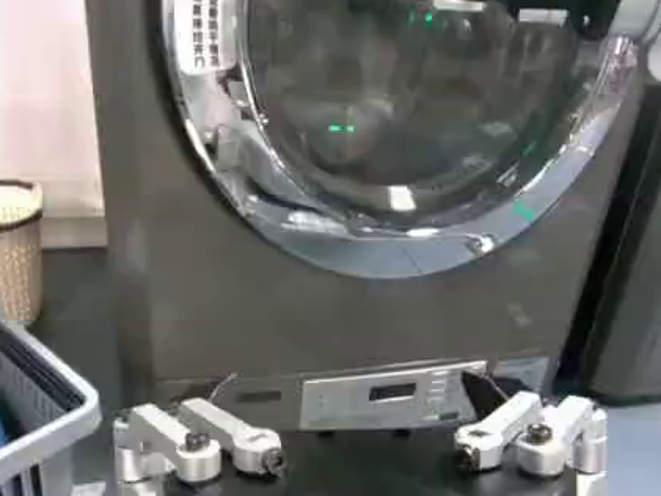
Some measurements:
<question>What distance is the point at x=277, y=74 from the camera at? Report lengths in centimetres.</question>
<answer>53.9 cm.</answer>
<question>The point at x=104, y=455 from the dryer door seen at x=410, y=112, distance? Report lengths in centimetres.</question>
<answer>60.4 cm.</answer>
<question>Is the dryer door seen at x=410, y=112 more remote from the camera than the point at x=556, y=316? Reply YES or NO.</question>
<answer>NO.</answer>
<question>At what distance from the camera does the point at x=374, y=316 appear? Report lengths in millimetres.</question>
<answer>679 mm.</answer>
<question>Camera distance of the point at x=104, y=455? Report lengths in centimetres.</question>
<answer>69.6 cm.</answer>
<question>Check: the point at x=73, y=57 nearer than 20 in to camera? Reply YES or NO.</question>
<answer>NO.</answer>
